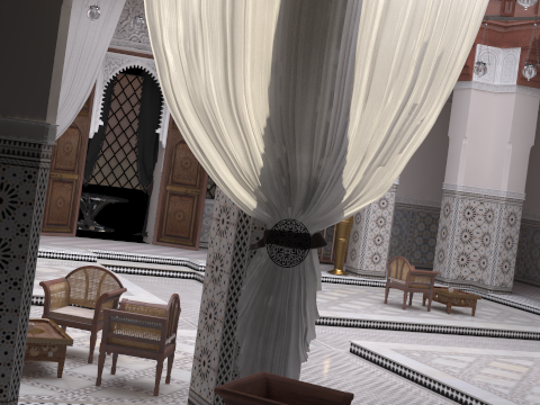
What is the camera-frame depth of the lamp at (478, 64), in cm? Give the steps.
Opposite edges: (483, 22), (482, 77)
Physical size across the line of sight ≈ 33.1 cm
Size in the image = √((483 − 482)² + (77 − 22)²) = 55 px
Focal length ≈ 1000 px
Depth = focal length × physical size / size in the image = 1000 × 33.1 / 55 = 601.8 cm
